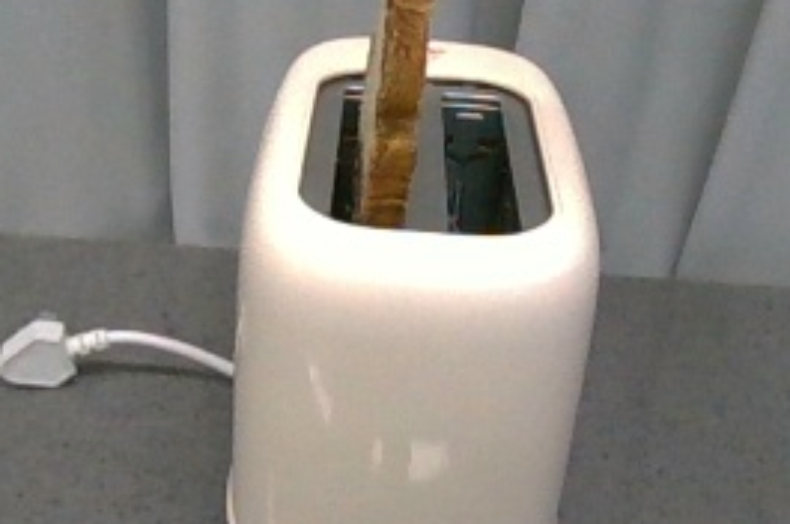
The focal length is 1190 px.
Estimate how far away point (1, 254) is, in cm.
71.6
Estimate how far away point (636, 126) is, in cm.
67.5
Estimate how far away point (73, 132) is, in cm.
70.5
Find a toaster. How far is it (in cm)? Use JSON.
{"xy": [409, 358], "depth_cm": 40.6}
